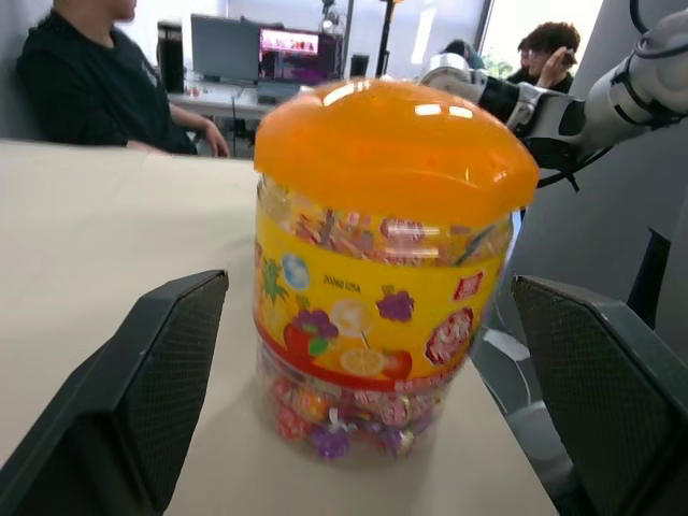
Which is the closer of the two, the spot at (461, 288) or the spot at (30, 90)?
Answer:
the spot at (461, 288)
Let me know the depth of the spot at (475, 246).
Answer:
18.4 cm
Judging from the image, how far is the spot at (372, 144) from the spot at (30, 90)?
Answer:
108.8 cm
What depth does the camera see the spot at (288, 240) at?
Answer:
19.5 cm
